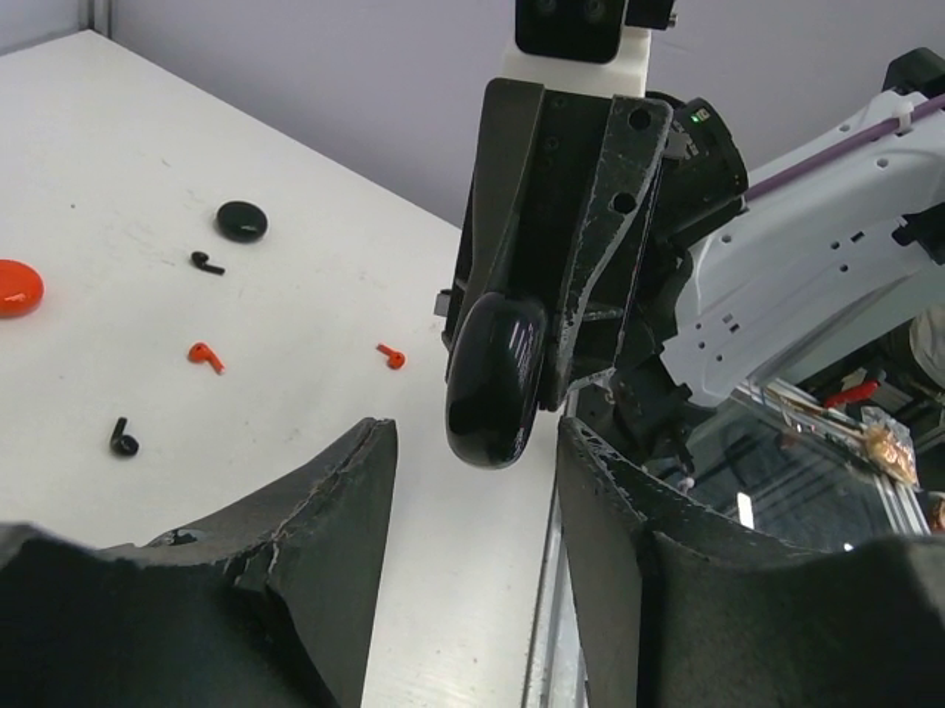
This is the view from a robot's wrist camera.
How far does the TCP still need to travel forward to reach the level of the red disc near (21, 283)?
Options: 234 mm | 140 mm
234 mm

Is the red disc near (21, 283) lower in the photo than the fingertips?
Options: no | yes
no

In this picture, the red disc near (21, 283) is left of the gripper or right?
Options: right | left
left

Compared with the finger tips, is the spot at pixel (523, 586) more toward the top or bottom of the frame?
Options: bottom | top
bottom

